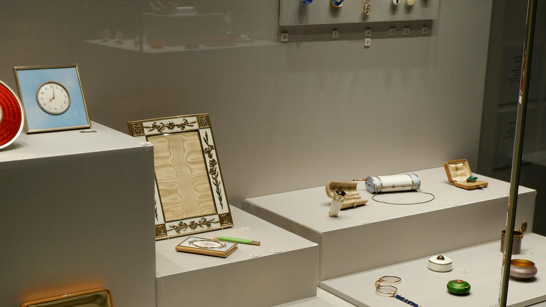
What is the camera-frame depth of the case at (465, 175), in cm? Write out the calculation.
Opposite edges: (444, 164), (487, 186)
Actual size across the line of sight ≈ 10.4 cm
Apparent size = √((487 − 444)² + (186 − 164)²) = 48 px
Focal length ≈ 790 px
Distance = focal length × actual size ÷ apparent size = 790 × 10.4 ÷ 48 = 171.2 cm
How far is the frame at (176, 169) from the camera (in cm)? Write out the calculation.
Opposite edges: (168, 117), (195, 234)
Actual size across the line of sight ≈ 21.1 cm
Apparent size = √((195 − 168)² + (234 − 117)²) = 120 px
Distance = focal length × actual size ÷ apparent size = 790 × 21.1 ÷ 120 = 138.9 cm
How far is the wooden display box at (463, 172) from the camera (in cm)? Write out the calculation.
Opposite edges: (444, 164), (488, 185)
Actual size across the line of sight ≈ 10.4 cm
Apparent size = √((488 − 444)² + (185 − 164)²) = 49 px
Distance = focal length × actual size ÷ apparent size = 790 × 10.4 ÷ 49 = 167.7 cm
